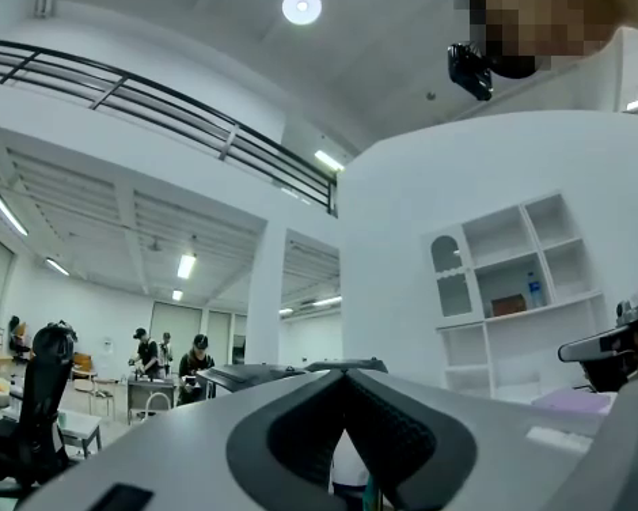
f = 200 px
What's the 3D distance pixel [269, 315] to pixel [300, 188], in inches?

Roughly 75.9 inches.

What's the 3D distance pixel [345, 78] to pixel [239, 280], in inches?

Roughly 191.5 inches.

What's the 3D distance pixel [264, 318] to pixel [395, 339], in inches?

Roughly 46.3 inches.

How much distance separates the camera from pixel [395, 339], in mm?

Looks like 1655 millimetres.

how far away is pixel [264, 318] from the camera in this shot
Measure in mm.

I'd say 1741 millimetres.

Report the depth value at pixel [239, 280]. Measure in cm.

The depth is 419.4 centimetres.

